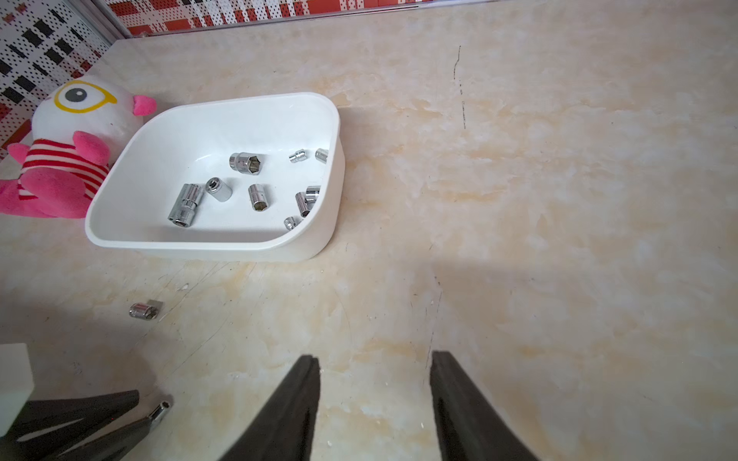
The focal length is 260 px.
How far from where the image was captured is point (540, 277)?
21.8 centimetres

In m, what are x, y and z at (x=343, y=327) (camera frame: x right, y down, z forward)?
(-0.025, 0.083, 0.228)

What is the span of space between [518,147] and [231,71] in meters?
0.467

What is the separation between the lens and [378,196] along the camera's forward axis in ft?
0.919

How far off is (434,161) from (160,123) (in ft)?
1.068

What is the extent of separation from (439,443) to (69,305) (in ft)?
1.374

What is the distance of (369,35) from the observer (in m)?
0.421

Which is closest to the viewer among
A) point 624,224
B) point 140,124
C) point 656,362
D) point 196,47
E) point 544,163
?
point 656,362

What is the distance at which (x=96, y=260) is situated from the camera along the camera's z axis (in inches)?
12.33

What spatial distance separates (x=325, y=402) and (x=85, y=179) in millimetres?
384

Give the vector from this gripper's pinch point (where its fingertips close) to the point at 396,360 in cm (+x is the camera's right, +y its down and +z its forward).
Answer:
(2.0, 5.1, 11.5)

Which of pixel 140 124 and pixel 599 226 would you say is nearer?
pixel 599 226

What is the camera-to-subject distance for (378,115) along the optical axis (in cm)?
33.4

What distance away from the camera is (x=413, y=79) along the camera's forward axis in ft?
1.160

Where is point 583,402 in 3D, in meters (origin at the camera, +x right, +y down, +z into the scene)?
(0.147, 0.114, 0.179)

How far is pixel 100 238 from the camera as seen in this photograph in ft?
0.763

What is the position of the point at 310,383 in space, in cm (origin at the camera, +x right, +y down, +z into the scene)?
(-2.0, 4.8, 8.5)

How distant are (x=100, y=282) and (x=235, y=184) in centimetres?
18.3

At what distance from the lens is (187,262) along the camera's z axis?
0.947ft

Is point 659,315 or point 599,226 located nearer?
point 659,315

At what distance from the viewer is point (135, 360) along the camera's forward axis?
9.80 inches

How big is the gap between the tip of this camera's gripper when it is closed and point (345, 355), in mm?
135

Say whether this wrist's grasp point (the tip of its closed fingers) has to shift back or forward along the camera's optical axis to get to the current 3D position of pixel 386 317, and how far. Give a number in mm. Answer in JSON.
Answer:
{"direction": "forward", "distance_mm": 130}

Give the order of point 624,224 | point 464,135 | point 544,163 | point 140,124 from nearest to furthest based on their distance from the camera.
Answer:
point 624,224, point 544,163, point 464,135, point 140,124

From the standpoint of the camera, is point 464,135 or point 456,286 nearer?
point 456,286

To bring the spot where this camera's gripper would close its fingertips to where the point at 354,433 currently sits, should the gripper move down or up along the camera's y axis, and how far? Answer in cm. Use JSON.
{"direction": "down", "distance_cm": 9.4}

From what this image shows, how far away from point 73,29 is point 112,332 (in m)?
0.693
